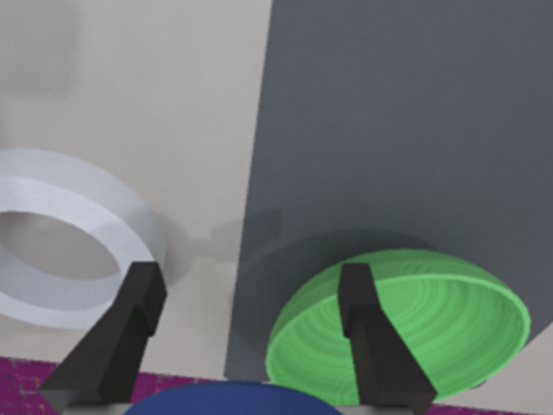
**Question:** Robot self-check: advance 20 millimetres in gripper direction; still short of the roll of tape seen at (43, 192)?
**Answer:** yep

**Question:** By how much should the gripper move forward to bring its tips level with the bowl seen at (424, 313)? Roughly is fine.
**Answer:** 61 millimetres

**Question:** Is the arm lined up on the roll of tape seen at (43, 192), give or take 40 millimetres?
**Answer:** nope

**Question:** Still short of the spot at pixel (282, 205) after the jaws advance 30 millimetres straight ahead?
**Answer:** yep

**Question:** Side offset from my fingertips to the bowl seen at (424, 313)? Roughly is fine.
**Answer:** 118 millimetres to the right

**Question:** I need to line up with the spot at pixel (282, 205). How far sideways? Roughly is fine.
**Answer:** 13 millimetres to the right

